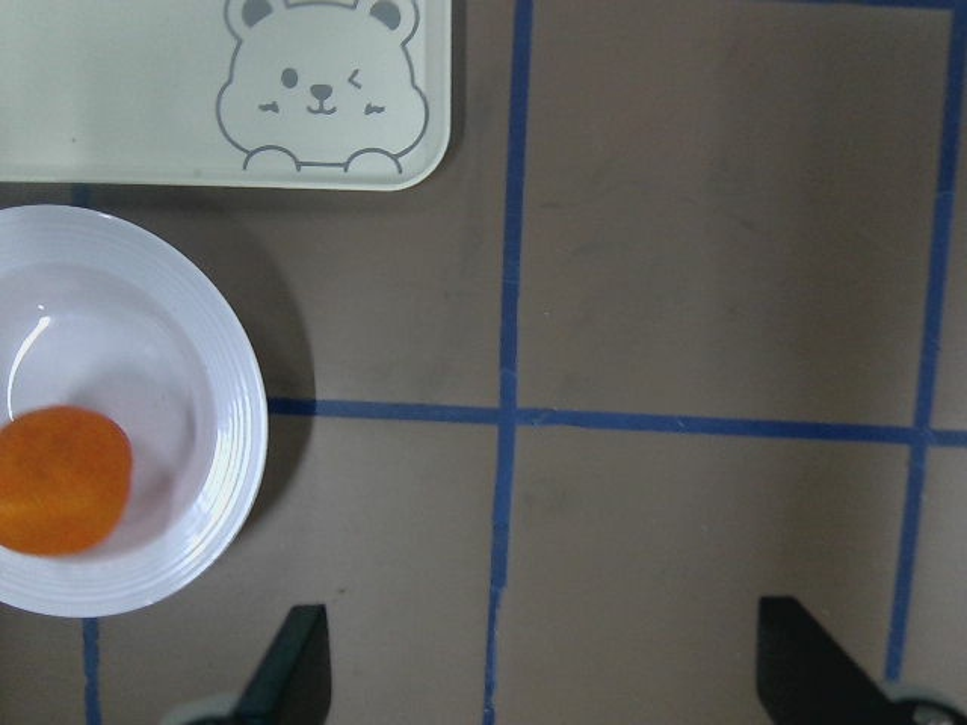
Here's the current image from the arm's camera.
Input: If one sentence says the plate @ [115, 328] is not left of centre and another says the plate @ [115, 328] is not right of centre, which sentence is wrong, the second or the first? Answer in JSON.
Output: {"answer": "the first"}
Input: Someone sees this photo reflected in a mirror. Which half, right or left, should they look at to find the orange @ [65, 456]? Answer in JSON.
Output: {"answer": "right"}
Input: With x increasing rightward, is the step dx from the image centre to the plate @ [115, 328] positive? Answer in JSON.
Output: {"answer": "no"}
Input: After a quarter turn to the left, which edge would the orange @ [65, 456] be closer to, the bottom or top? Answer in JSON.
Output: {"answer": "bottom"}
